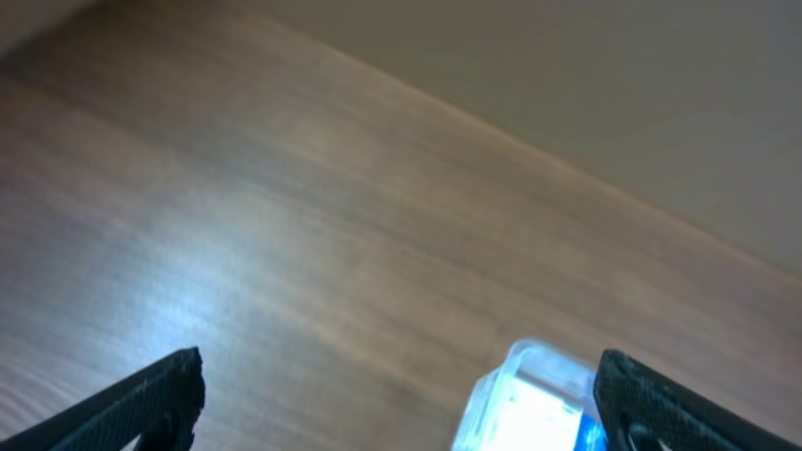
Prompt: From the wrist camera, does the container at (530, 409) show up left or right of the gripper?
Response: right

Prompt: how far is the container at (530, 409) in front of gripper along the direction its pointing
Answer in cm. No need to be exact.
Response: 17

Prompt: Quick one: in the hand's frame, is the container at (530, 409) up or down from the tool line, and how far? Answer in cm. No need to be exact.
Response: 22 down

